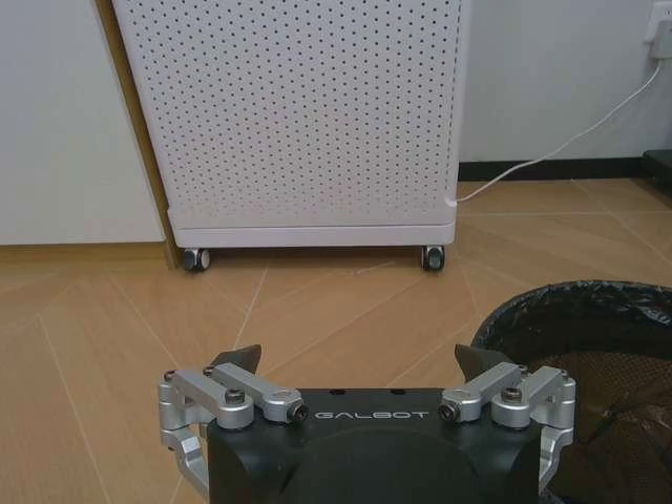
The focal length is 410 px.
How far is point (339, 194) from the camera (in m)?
0.73
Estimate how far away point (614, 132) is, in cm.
110.5
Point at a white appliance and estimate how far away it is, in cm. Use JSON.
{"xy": [305, 118], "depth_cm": 66.8}
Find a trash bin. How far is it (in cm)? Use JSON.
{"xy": [605, 331], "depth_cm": 31.3}
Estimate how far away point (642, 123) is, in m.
1.09
